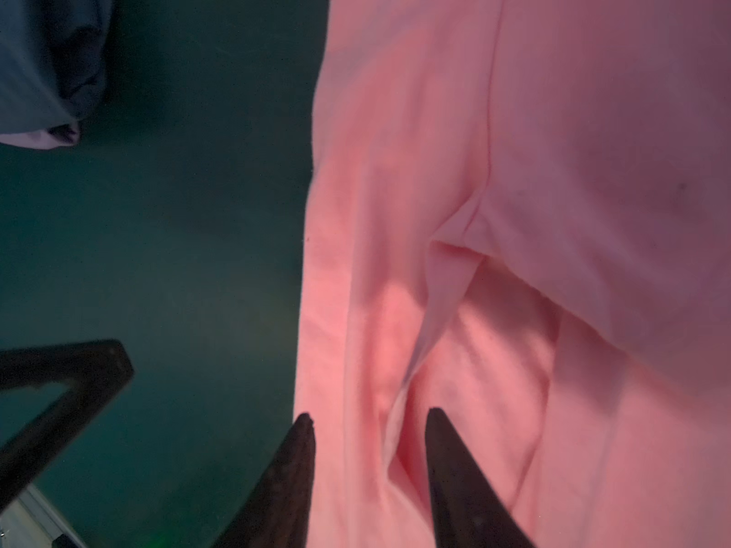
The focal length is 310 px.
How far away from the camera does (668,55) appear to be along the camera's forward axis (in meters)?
0.09

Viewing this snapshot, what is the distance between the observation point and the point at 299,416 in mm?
91

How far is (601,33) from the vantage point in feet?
0.29

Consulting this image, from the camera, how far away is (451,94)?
10.6 centimetres

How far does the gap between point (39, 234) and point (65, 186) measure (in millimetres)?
75

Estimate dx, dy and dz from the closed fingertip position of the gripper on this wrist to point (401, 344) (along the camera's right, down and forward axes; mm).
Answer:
(17, -20, 29)

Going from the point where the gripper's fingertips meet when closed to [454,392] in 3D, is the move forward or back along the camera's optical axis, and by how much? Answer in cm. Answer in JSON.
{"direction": "forward", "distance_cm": 2.7}

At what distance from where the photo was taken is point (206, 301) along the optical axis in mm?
196

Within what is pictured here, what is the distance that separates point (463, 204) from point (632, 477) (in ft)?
0.33

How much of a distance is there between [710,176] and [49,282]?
0.45 meters

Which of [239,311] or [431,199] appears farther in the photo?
[239,311]

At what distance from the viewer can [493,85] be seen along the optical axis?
0.326 feet

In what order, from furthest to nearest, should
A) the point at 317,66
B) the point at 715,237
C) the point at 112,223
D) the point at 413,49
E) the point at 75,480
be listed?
1. the point at 75,480
2. the point at 112,223
3. the point at 317,66
4. the point at 413,49
5. the point at 715,237

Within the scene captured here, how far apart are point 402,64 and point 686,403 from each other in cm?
13.7

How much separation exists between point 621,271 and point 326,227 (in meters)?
0.10

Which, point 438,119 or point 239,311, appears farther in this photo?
point 239,311

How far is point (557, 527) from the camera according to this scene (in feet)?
0.39

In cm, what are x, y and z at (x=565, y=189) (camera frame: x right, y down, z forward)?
(6.1, -2.4, 9.3)

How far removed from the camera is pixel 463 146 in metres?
0.10

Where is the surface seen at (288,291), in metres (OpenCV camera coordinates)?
(-0.042, 0.008, 0.166)

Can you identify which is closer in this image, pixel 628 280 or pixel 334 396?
pixel 628 280

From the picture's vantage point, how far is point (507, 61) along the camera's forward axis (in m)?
0.10

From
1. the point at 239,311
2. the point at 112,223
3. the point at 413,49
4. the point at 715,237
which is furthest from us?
the point at 112,223

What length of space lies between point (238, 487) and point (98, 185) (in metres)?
0.23

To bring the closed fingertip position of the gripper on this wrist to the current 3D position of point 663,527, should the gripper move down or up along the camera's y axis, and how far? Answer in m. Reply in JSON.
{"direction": "down", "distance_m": 0.031}

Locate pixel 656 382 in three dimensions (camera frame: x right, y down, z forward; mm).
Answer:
(90, 31, 97)

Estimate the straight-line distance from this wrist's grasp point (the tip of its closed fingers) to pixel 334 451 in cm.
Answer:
7.6
